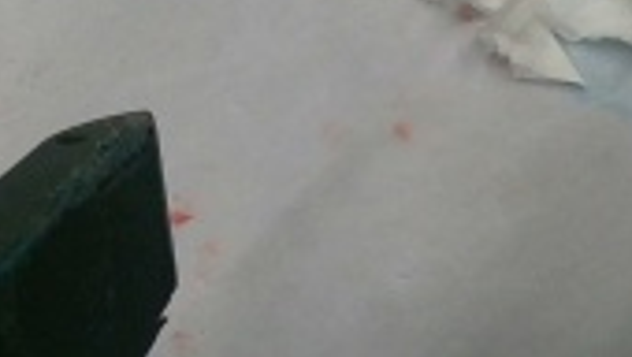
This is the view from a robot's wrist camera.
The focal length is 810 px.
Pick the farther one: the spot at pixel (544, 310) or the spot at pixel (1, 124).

The spot at pixel (1, 124)

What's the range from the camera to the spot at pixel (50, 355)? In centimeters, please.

7.9 cm

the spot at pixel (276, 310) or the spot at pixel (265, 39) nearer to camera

The spot at pixel (276, 310)

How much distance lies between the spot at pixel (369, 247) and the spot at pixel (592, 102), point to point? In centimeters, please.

4.8 cm

